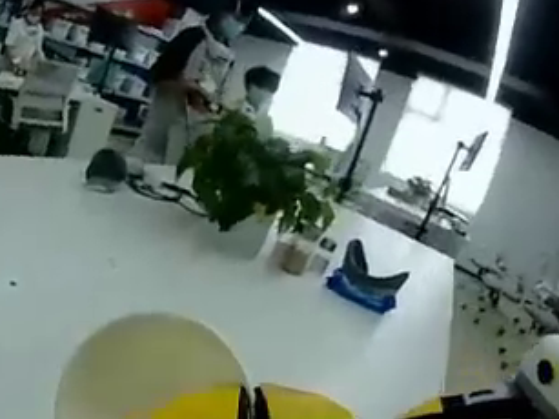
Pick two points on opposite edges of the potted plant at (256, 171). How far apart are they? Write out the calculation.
Actual size ≈ 31.8 cm
Endpoints: (221, 118), (295, 230)
Apparent size = √((295 − 221)² + (230 − 118)²) = 134 px
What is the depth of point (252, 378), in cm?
48.4
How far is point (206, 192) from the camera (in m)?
0.883
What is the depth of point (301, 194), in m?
0.863
